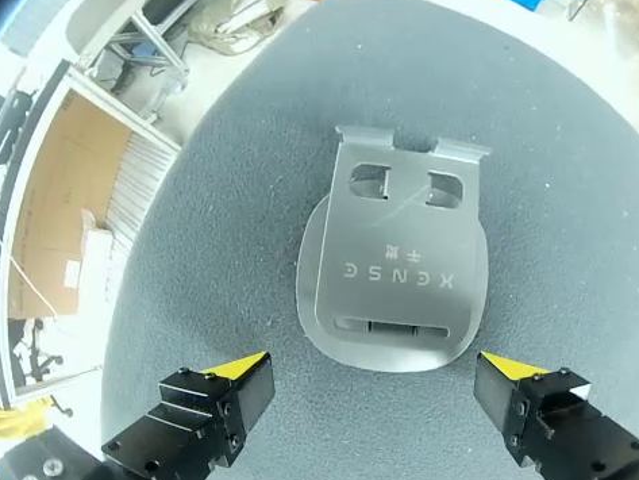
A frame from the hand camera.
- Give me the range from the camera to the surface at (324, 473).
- 11.3 centimeters
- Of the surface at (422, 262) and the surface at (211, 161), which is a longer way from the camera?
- the surface at (211, 161)
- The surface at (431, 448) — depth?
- 10.6 centimeters
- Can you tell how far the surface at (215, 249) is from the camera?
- 13.8 centimeters
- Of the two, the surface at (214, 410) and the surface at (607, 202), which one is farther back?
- the surface at (607, 202)
